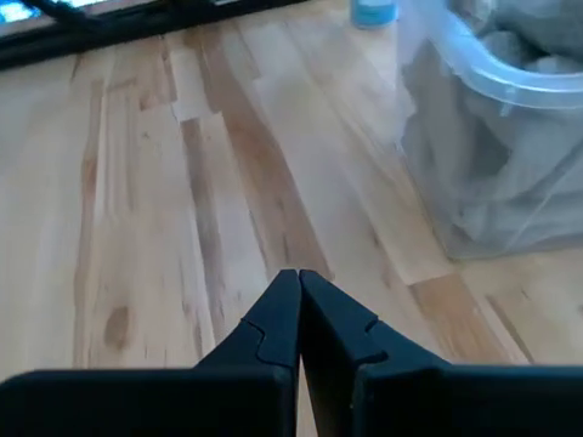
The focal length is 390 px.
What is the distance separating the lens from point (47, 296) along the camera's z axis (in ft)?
0.927

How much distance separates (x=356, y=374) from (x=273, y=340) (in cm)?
1.5

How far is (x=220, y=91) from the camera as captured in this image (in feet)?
1.455

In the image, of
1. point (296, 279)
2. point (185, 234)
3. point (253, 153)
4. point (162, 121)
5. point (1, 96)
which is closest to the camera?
point (296, 279)

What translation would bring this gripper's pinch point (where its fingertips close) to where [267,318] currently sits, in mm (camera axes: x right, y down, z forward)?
(-8, 0, -34)

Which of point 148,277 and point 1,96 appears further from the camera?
point 1,96

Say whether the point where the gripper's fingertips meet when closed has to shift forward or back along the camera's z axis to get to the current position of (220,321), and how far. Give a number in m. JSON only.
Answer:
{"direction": "forward", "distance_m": 0.154}

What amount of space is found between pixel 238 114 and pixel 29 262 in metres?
0.239

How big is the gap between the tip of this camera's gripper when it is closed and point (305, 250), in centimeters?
18.7

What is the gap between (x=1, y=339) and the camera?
0.262 m

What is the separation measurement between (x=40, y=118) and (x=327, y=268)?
38.4cm

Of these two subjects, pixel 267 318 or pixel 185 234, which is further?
pixel 185 234

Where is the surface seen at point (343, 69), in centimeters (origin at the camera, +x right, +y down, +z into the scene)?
(5.8, -16.9, 45.3)

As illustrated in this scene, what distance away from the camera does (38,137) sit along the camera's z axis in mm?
414

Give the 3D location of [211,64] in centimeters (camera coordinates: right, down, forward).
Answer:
(-9.9, -19.0, 48.4)

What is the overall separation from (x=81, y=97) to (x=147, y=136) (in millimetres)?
135

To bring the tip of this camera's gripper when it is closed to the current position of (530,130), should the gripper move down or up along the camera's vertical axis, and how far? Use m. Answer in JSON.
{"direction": "up", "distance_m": 0.060}

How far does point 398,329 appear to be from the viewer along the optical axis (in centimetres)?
25.3

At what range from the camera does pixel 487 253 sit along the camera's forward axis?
278mm

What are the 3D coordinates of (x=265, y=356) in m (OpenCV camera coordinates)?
(-0.004, 0.022, 0.061)

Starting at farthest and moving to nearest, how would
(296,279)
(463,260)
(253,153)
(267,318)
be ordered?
(253,153) > (463,260) > (296,279) > (267,318)

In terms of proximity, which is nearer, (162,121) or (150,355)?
(150,355)

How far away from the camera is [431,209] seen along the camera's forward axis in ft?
1.003

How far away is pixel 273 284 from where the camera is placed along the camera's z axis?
95 millimetres

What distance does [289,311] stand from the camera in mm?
79

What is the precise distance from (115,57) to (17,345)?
0.406 m

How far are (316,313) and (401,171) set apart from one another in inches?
11.03
